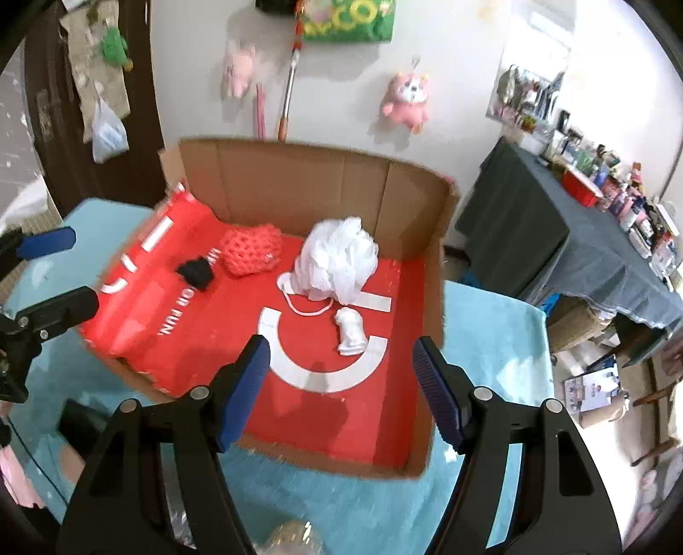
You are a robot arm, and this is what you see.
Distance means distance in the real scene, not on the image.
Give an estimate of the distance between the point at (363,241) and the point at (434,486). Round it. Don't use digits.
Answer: Twenty-five centimetres.
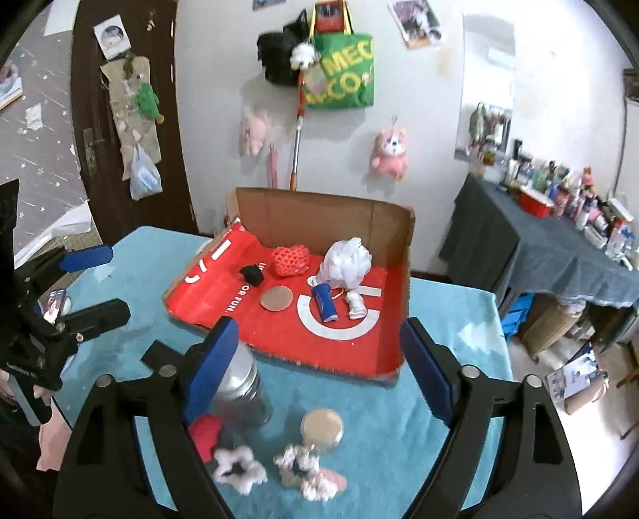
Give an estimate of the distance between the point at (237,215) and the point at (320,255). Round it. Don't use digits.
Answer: Twenty centimetres.
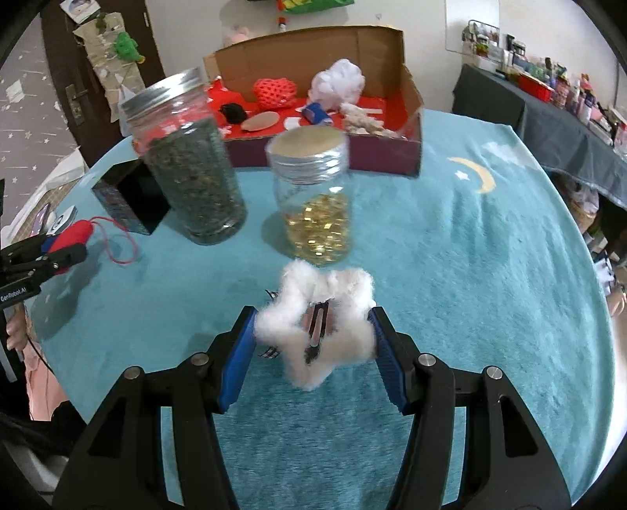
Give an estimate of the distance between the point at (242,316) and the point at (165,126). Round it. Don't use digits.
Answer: Eleven centimetres.
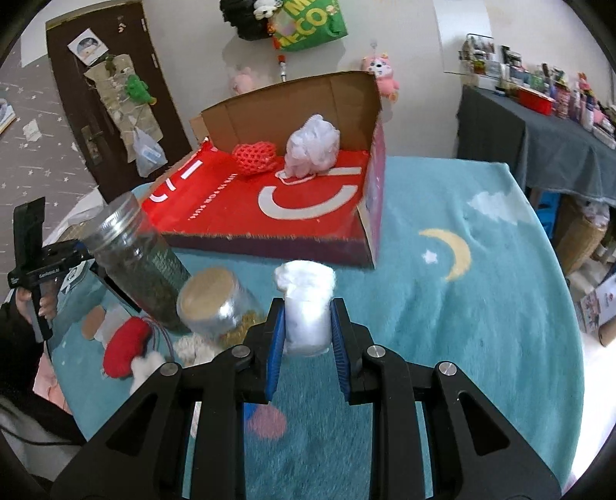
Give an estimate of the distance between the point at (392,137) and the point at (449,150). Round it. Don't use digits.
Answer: Thirty-three centimetres.
